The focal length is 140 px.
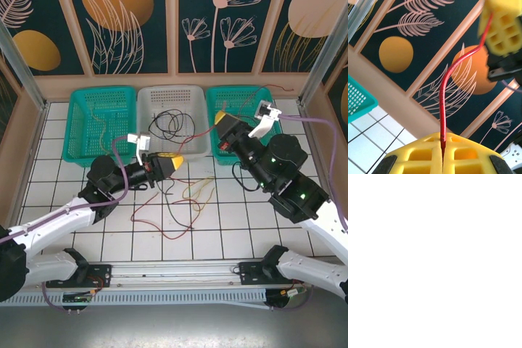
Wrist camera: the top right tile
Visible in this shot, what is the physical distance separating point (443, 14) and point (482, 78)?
0.34m

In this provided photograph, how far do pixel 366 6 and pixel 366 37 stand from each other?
0.14 m

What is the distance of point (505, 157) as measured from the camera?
1.382 ft

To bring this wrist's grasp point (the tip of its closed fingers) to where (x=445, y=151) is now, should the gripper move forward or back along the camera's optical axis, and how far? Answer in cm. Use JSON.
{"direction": "back", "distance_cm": 2.5}

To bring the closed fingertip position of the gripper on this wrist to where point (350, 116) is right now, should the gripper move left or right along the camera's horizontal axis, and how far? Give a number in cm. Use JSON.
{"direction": "left", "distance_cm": 21.7}

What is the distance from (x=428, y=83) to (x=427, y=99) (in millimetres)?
79

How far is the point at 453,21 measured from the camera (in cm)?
64.6

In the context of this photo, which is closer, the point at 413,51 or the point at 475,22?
the point at 475,22

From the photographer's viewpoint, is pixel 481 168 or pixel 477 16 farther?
pixel 477 16

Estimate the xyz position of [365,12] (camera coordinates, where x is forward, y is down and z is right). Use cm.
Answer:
(69.0, -35.6, -33.5)

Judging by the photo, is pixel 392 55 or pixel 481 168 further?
pixel 392 55

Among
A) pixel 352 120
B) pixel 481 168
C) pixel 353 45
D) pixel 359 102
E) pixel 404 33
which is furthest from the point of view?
pixel 353 45

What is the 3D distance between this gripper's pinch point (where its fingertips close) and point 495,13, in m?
0.14

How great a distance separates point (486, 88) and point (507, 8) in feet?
1.84

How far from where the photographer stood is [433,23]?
0.66m

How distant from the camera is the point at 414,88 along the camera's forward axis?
0.72 m

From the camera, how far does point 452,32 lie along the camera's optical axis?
65.4cm

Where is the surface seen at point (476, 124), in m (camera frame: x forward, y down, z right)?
(0.700, 0.183, 0.205)

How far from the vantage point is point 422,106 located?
0.73 m

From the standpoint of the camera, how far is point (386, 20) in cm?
69.2

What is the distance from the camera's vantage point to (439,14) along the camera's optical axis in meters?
0.65

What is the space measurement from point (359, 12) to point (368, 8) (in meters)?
0.05

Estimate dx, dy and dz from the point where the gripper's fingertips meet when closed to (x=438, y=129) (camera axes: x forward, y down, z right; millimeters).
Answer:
(638, 185, 13)

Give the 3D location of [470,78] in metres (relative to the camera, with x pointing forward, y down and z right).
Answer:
(0.673, -0.040, 0.165)

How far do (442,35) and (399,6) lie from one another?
24.7cm

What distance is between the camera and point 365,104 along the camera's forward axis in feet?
1.62

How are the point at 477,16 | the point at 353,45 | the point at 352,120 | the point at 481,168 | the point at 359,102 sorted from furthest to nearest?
1. the point at 353,45
2. the point at 477,16
3. the point at 359,102
4. the point at 352,120
5. the point at 481,168
